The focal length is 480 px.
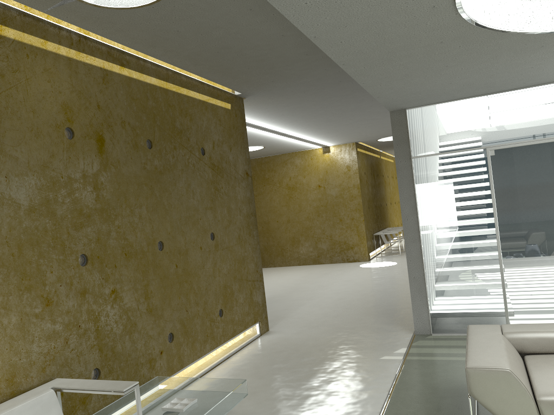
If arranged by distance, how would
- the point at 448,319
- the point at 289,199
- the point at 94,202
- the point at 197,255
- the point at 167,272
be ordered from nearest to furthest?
1. the point at 94,202
2. the point at 167,272
3. the point at 197,255
4. the point at 448,319
5. the point at 289,199

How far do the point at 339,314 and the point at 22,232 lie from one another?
5.02 metres

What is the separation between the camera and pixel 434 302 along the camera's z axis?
223 inches

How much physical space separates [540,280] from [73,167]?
4809 mm

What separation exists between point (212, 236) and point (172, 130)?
1.34 meters

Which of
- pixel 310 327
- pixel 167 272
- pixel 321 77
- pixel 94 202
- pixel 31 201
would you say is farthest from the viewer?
pixel 310 327

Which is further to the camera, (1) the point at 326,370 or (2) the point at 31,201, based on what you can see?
(1) the point at 326,370

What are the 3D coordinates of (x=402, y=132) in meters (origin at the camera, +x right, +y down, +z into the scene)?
(1.50, -0.90, 5.73)

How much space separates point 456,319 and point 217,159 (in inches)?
135

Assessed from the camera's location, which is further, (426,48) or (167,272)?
(167,272)

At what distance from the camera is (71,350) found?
3.55 m

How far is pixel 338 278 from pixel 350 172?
11.8 feet

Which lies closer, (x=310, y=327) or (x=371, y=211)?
(x=310, y=327)

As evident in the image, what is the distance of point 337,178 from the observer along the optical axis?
13385 millimetres

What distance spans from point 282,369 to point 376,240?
983 cm

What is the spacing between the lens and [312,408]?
3986 mm

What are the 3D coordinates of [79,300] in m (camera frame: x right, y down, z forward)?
(-1.51, 0.71, 3.67)

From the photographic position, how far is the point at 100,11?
11.8ft

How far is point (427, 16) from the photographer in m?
2.81

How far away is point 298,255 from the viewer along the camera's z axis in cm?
1391

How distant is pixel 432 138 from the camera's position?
5.60m

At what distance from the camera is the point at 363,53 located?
3.39 meters

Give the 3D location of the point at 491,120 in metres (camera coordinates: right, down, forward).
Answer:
(2.40, -0.98, 5.36)
